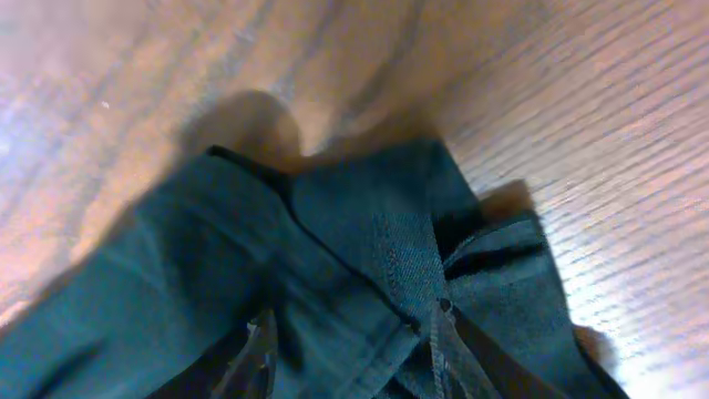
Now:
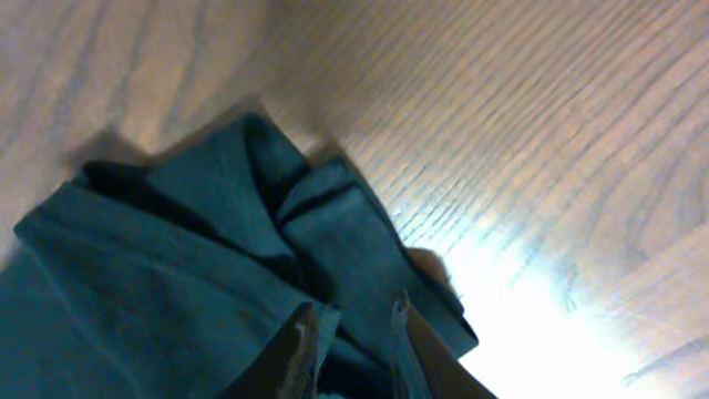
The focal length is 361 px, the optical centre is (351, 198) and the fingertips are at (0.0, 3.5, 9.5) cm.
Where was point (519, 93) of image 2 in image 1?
out of view
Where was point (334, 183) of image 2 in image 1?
[513, 242]
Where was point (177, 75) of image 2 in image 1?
[365, 78]
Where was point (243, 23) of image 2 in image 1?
[471, 27]
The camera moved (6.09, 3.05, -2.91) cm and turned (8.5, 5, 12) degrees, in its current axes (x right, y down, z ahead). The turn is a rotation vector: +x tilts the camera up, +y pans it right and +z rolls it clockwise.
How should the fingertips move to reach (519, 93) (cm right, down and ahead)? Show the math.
In image 1: out of view, so can't triangulate
Depth ≈ 14.4 cm
Right of the camera = (x - centre x) × depth / focal length = (519 - 351) × 14.4 / 361 = 6.7 cm
Down from the camera = (y - centre y) × depth / focal length = (93 - 198) × 14.4 / 361 = -4.2 cm
From the fingertips = (right, down, depth) - fingertips = (6.7, -4.2, 14.4) - (0.0, 3.5, 9.5) = (6.7, -7.7, 4.9) cm
If I closed now, would that point be between the fingertips? no
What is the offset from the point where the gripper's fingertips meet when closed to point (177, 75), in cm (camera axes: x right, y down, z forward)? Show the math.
In image 1: (365, 78)
Lens distortion: small
With the camera's turn undone = (365, 78) rotated by (-8.5, -5, -12) degrees = (315, 137)
Disparity in x = 315 - 177 = 138 px
Pixels from centre = 315 - 351 = -36 px
Depth = (focal length × move right - pixels from centre × move ahead) / disparity = (361 × 6.09 - (-36) × (-2.91)) / 138 = (2198.49 - 104.76) / 138 = 2093.73 / 138 = 15.2 cm
Right of the camera = (x - centre x) × depth / focal length = (177 - 351) × 15.2 / 361 = -7.3 cm
Down from the camera = (y - centre y) × depth / focal length = (75 - 198) × 15.2 / 361 = -5.2 cm
From the fingertips = (right, down, depth) - fingertips = (-7.3, -5.2, 15.2) - (0.0, 3.5, 9.5) = (-7.3, -8.7, 5.7) cm
If I closed now, would that point be between the fingertips? no
